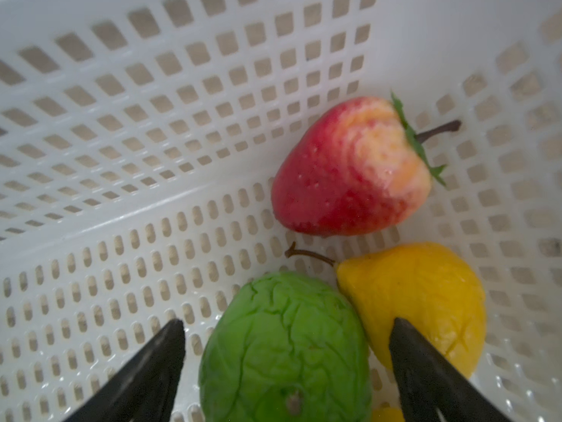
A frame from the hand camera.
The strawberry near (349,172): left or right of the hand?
I'd say right.
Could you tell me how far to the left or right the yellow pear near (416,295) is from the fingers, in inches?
It comes to 2.0 in right.
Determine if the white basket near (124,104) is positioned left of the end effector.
Yep
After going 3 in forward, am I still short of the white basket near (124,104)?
Nope
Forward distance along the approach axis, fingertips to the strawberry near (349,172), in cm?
Approx. 3.3 cm.
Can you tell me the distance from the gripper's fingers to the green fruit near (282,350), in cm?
Roughly 0.6 cm.
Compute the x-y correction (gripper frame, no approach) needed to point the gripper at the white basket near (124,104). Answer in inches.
Move 2.2 in left and 2.9 in up.
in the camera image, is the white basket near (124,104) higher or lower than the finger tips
In the camera image, the white basket near (124,104) appears higher than the finger tips.
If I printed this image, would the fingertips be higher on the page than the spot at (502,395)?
Yep.
